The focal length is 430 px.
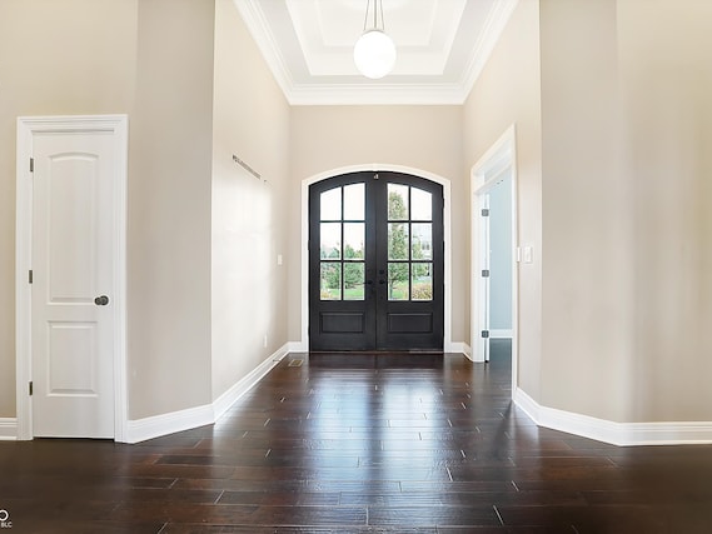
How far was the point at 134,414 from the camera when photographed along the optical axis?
290 cm

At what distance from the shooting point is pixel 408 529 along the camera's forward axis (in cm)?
188

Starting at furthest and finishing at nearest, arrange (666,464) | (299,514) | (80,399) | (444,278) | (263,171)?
1. (444,278)
2. (263,171)
3. (80,399)
4. (666,464)
5. (299,514)

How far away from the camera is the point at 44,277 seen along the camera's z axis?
2958 mm

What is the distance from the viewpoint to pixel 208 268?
3137 mm

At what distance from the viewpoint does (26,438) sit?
2955mm

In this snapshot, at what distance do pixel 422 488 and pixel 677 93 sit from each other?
294cm

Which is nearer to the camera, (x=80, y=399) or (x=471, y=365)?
(x=80, y=399)

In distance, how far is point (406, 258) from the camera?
5.78 m

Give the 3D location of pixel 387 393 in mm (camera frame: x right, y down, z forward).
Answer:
(288, 1149, 3884)

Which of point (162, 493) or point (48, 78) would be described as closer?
point (162, 493)

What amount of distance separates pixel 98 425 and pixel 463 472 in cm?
238

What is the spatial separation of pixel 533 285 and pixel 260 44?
3518 mm

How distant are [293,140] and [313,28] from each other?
59.8 inches

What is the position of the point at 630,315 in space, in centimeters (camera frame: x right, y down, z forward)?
(180, 32, 273)

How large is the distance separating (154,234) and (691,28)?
3818 mm

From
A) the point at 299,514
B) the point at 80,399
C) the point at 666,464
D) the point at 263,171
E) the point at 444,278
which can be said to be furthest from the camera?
the point at 444,278

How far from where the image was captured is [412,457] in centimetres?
257

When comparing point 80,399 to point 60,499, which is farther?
point 80,399

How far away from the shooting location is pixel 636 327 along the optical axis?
2.73m

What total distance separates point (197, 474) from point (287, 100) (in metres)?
4.67

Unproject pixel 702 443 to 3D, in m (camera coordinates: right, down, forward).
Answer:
(2.25, 1.14, 2.69)

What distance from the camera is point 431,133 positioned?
18.8 ft
